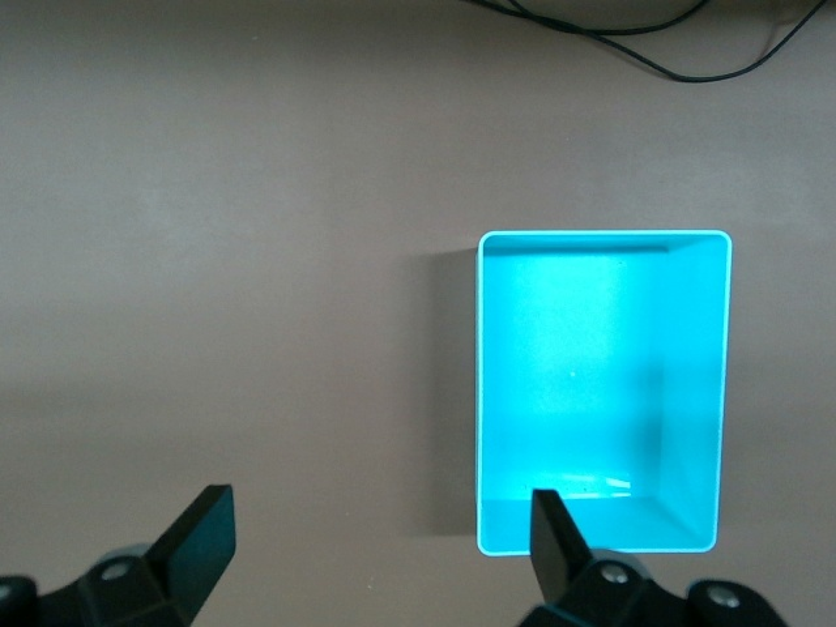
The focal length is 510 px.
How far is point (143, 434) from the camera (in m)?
0.592
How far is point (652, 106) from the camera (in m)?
0.565
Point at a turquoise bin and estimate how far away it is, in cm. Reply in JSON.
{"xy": [602, 338], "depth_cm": 58.6}
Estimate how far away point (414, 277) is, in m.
0.579
